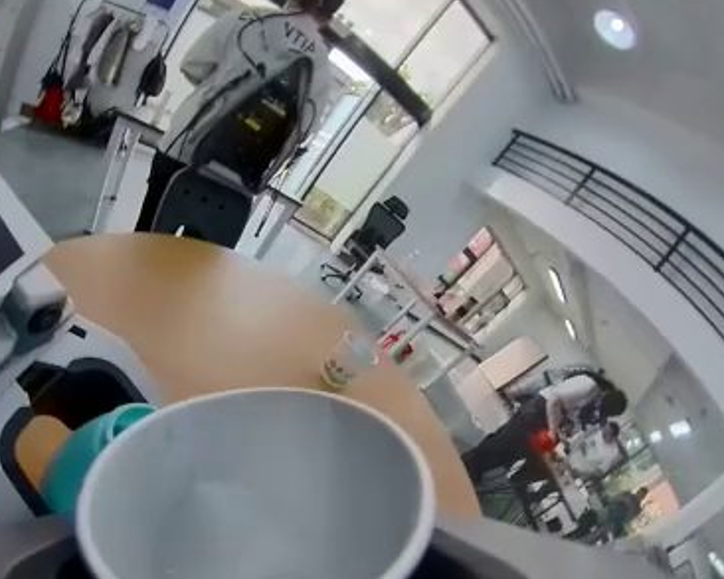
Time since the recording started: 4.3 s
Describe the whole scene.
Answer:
This is a tilted view of a bright indoor workspace with white walls, large windows and an upper level with a railing. A cup is close to the camera in front of a rounded wooden table that has a small clear cup on it. People can be seen in the background, along with an office chair and bags hanging on a rack.
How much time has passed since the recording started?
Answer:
4.3 seconds
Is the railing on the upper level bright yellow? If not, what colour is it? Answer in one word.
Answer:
Black
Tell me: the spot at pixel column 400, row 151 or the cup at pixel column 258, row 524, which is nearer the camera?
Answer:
The cup at pixel column 258, row 524.
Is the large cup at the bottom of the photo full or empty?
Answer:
The large cup looks empty.
